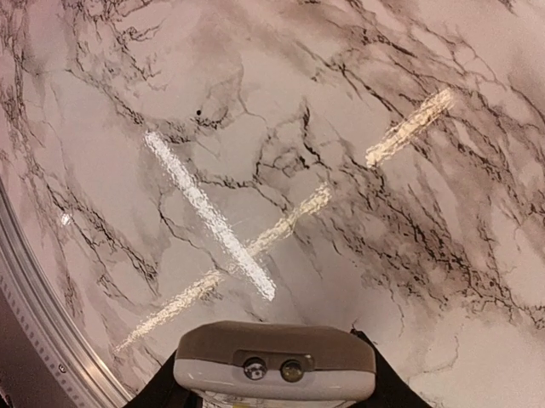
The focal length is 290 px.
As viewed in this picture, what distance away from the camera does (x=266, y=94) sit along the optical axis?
0.14 metres

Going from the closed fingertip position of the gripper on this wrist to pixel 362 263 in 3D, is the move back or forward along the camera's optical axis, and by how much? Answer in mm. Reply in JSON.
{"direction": "forward", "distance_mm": 42}

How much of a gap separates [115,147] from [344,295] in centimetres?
16.0

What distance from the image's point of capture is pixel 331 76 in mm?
129

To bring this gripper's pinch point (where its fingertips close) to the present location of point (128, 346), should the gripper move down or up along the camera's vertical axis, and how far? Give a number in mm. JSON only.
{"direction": "down", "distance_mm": 59}

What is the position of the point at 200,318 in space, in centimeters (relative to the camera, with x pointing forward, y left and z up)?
(16.5, 3.9, -7.0)

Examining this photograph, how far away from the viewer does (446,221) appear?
4.81 inches

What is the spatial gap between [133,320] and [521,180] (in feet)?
0.83

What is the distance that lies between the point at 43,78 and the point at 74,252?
150mm

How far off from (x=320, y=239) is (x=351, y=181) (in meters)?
0.03

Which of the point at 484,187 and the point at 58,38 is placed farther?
the point at 58,38

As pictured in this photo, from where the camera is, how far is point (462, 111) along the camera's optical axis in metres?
0.11

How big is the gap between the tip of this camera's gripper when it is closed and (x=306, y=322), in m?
0.06

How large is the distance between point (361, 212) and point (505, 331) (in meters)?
0.12

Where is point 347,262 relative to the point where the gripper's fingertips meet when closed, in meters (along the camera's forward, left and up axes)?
(0.044, -0.038, 0.022)

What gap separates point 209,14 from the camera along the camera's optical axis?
140 mm

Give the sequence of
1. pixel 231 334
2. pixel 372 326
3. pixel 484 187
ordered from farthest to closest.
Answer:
pixel 372 326 → pixel 484 187 → pixel 231 334

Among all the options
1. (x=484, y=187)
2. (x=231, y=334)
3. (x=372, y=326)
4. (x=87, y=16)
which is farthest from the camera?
(x=87, y=16)

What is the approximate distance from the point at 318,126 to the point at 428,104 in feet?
0.18

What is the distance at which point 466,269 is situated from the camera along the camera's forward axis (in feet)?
0.40

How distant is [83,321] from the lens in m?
0.20

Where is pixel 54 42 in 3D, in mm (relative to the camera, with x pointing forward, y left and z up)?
(177, 177, 134)

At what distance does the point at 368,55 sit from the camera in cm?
12.3

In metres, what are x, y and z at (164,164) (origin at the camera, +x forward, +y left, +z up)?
(0.158, 0.057, 0.021)

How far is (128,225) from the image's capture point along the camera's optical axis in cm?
17.1

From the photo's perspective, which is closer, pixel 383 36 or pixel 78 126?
pixel 383 36

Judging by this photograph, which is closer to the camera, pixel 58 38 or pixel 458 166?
pixel 458 166
